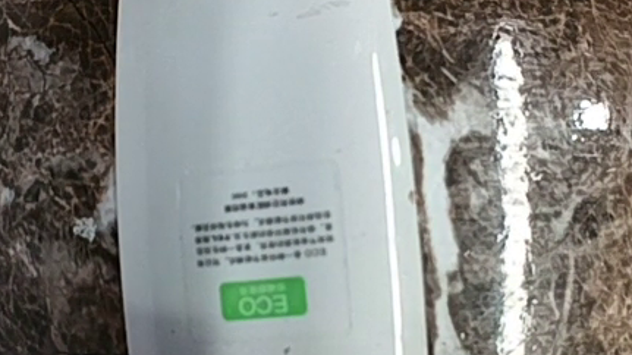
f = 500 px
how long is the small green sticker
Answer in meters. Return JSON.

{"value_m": 0.014}

